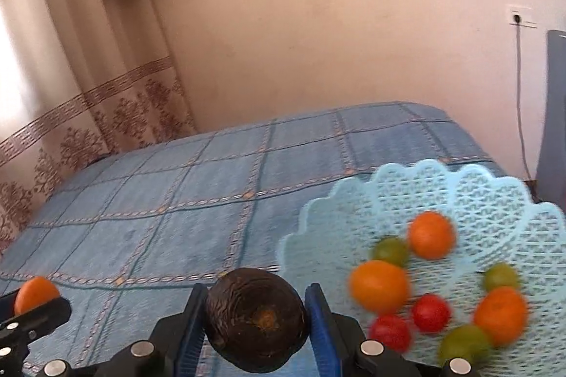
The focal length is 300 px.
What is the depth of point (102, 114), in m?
0.766
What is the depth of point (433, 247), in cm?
19.3
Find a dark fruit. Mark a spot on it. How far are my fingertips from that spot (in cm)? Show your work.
Where the fingertips would meet: at (256, 300), depth: about 12.9 cm
Dark fruit: at (256, 325), depth: about 10.1 cm
Ahead = object depth - fingertip depth = 10.1 - 12.9 = -2.8 cm
Right of the fingertips: about 0.0 cm
Down from the fingertips: about 0.1 cm
Total distance = sqrt(ahead^2 + right^2 + down^2) = sqrt((-2.8)^2 + 0.0^2 + 0.1^2) = 2.8 cm
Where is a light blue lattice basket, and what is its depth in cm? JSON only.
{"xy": [495, 216], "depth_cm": 18.6}
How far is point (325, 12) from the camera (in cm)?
90.7
